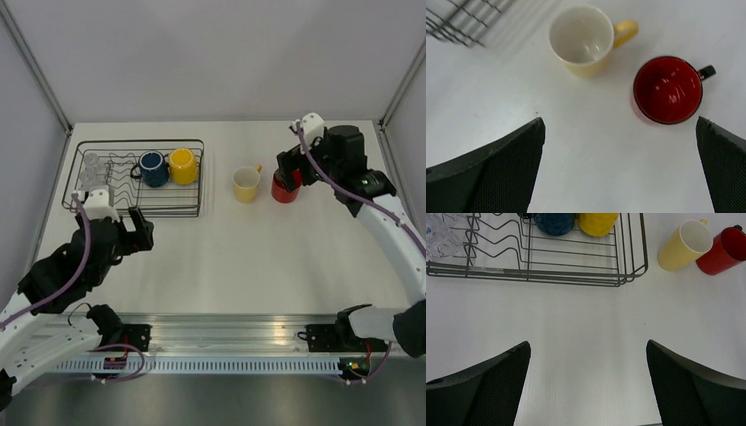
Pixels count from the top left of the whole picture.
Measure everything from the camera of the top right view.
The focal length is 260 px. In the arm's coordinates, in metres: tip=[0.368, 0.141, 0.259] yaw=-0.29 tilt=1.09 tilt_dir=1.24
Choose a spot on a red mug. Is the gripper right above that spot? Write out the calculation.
Red mug: at (668, 90)
Going straight down, the gripper lands at: (608, 138)
Offset right in the picture ~ 0.087 m
Offset up in the picture ~ 0.070 m
Picture right, in the arm's axes = (cos(yaw), sin(yaw)) = (cos(-0.29), sin(-0.29)) = (0.958, -0.286)
Picture up, in the arm's axes = (-sin(yaw), cos(yaw)) = (0.286, 0.958)
Move = offset right * picture right + offset up * picture up = 0.087 * (0.958, -0.286) + 0.070 * (0.286, 0.958) = (0.103, 0.042) m
Goal = tip + move = (0.368, 0.141) + (0.103, 0.042) = (0.471, 0.183) m
Length of the move = sqrt(0.103**2 + 0.042**2) = 0.111 m
Lined up (within 0.02 m)? 0.111 >= 0.02, so no
